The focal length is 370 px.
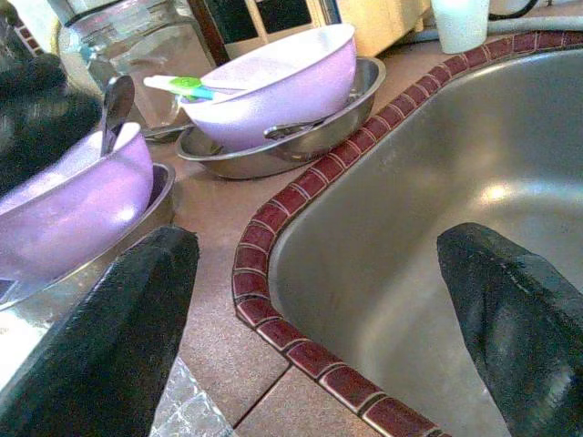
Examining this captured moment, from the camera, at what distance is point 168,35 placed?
38.6cm

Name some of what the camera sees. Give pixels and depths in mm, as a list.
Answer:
- spoon (114,100): 205 mm

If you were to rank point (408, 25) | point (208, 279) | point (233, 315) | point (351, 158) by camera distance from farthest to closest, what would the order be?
point (408, 25) > point (351, 158) > point (208, 279) > point (233, 315)

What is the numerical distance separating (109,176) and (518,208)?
13.67 inches

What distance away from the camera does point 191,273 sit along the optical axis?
93 mm

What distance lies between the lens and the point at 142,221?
0.215 meters

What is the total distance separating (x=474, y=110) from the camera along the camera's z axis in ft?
1.055

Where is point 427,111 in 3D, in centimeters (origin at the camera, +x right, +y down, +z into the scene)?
(11.7, -8.7, 31.0)

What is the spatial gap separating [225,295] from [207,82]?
197 mm

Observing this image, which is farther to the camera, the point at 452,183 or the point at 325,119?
the point at 452,183

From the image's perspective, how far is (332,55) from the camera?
23.2 cm

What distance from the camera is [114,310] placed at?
0.062 metres

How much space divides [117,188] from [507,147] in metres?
0.328

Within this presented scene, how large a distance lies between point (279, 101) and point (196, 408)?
0.176 metres

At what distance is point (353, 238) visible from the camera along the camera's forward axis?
273mm

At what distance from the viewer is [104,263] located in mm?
206

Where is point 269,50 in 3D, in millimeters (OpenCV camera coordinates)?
(-19, -150, 334)
